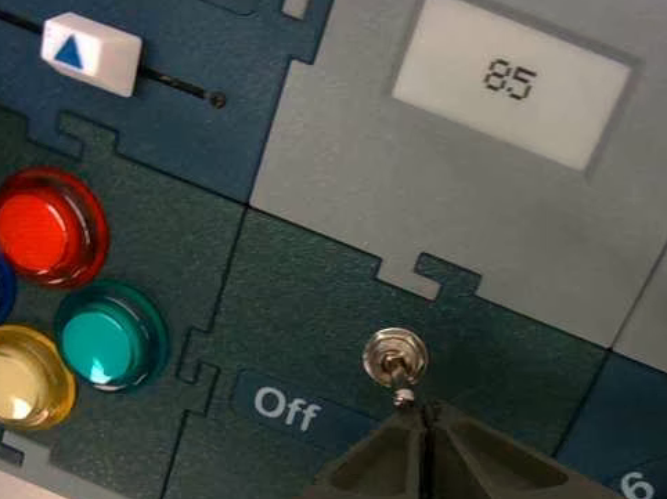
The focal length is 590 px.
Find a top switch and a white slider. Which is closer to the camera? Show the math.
Top switch: pixel (395, 358), depth ≈ 15.5 cm
White slider: pixel (92, 53), depth ≈ 13.0 cm
Depths: 13.0 < 15.5
Closer to the camera: white slider
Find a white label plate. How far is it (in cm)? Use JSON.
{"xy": [511, 80], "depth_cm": 13.5}
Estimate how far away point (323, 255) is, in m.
0.151
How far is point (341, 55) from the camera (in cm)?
13.8
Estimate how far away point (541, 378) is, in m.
0.153
